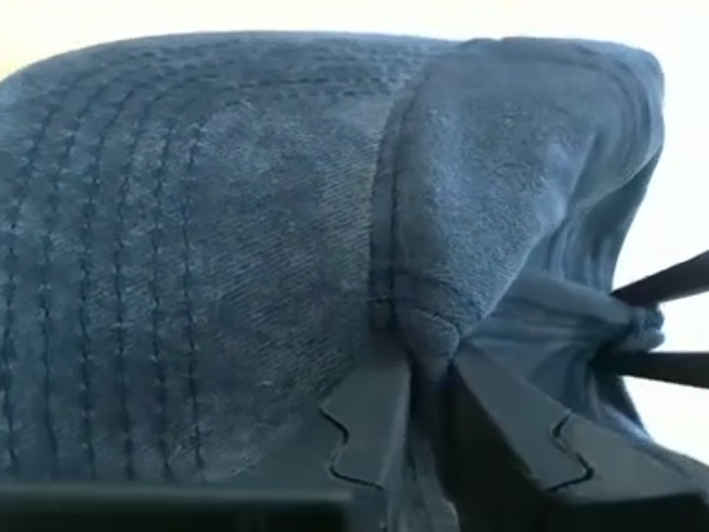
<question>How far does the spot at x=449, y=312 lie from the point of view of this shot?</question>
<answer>0.101 metres</answer>
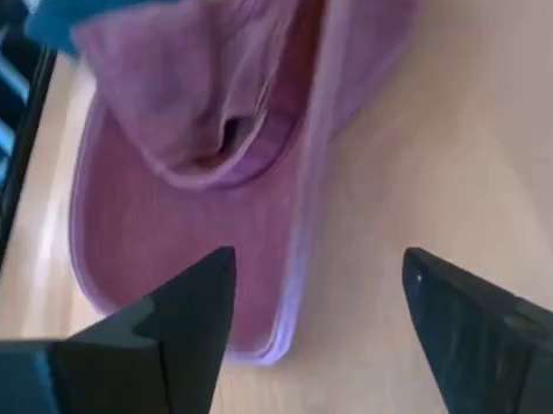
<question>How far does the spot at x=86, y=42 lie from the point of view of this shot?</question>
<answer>0.203 metres</answer>
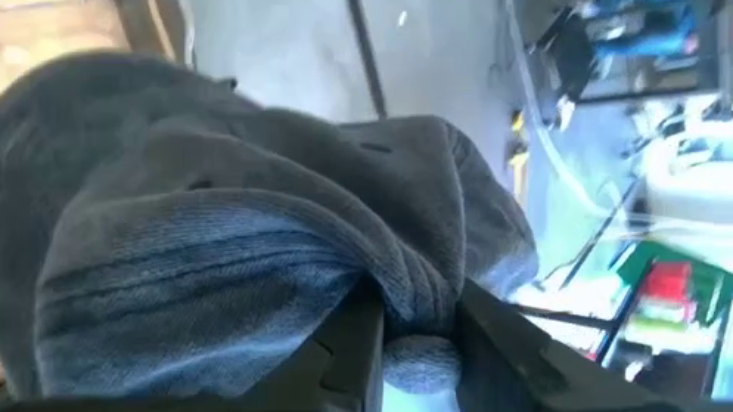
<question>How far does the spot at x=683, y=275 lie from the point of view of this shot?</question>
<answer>1.983 metres</answer>
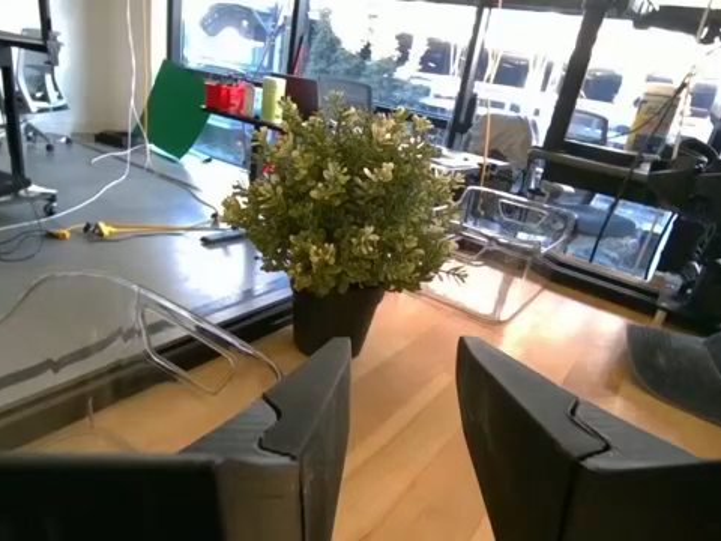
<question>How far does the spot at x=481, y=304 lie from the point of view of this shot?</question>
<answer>0.581 metres</answer>
